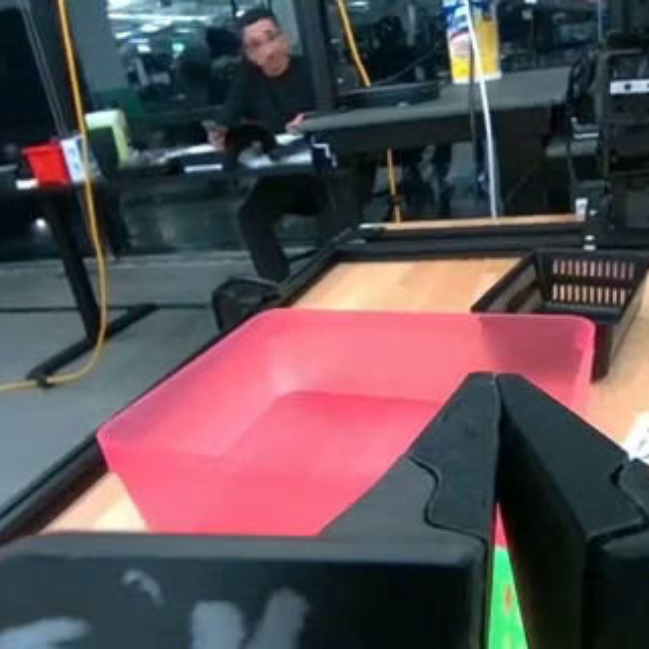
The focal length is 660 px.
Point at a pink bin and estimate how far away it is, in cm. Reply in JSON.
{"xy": [372, 372], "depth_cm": 49.1}
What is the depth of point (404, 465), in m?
0.073
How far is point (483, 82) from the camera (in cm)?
117.2
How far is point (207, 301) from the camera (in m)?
3.393
